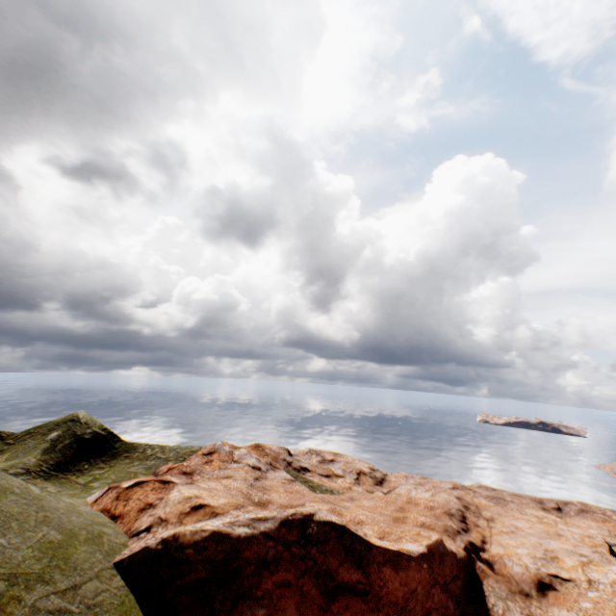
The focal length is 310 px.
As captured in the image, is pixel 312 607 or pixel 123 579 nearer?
pixel 123 579

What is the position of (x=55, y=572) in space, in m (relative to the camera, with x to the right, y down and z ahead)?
(-9.15, 9.57, 11.16)

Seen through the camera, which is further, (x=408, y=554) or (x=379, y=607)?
(x=408, y=554)

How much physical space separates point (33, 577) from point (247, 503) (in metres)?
12.1

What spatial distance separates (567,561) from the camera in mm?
27750

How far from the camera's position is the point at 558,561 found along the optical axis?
27.5 m

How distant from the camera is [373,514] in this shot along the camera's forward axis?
26.5 metres

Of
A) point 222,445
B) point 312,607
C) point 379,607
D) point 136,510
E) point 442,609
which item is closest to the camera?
point 312,607

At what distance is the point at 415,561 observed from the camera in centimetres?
1778

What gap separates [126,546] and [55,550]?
380 cm

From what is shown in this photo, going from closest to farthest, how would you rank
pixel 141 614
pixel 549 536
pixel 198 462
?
pixel 141 614 < pixel 198 462 < pixel 549 536

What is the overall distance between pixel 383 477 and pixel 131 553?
116ft

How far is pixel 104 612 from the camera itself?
1118cm

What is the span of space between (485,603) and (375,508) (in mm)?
10333

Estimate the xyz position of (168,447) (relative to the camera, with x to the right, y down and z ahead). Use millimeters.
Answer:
(-14316, 14316, 31703)

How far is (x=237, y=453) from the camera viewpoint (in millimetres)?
27703

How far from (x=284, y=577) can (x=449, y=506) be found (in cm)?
2454

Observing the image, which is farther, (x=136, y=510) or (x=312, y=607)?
(x=136, y=510)

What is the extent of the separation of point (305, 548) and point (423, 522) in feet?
53.7

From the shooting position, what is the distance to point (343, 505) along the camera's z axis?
28422 millimetres

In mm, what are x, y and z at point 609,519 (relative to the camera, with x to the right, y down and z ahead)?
(41820, 29281, 42688)

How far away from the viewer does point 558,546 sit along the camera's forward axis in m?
30.2

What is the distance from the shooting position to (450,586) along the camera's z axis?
68.9 feet
